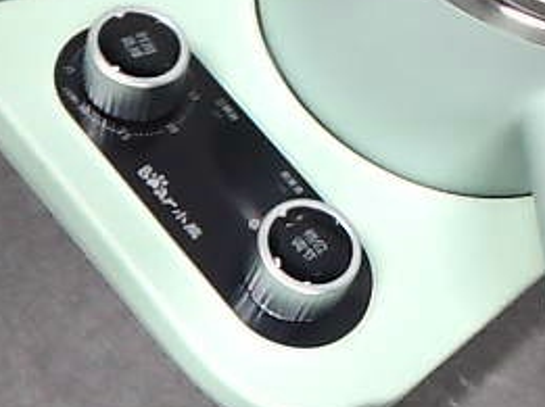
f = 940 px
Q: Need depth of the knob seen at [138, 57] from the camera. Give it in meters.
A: 0.301 m
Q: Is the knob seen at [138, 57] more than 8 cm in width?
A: No
